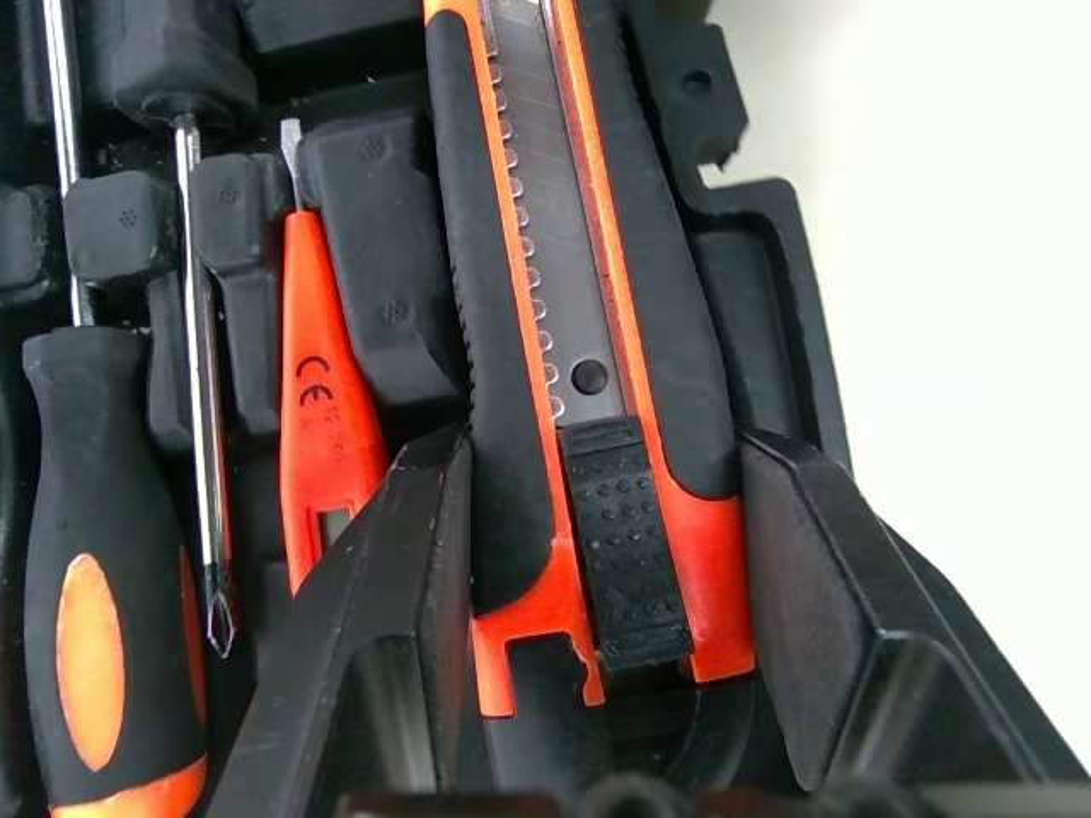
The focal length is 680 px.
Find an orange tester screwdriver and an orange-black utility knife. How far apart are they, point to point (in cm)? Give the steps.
Orange tester screwdriver: pixel (334, 460), depth ≈ 10.5 cm
Orange-black utility knife: pixel (607, 512), depth ≈ 9.1 cm
Offset across the image ≈ 4.1 cm
Depth offset = 10.5 − 9.1 = 1.4 cm
Distance = √(offset across the image² + depth offset²) = √(4.1² + 1.4²) = 4.3 cm
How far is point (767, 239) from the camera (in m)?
0.103
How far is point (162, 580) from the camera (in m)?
0.108
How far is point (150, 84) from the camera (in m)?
0.116
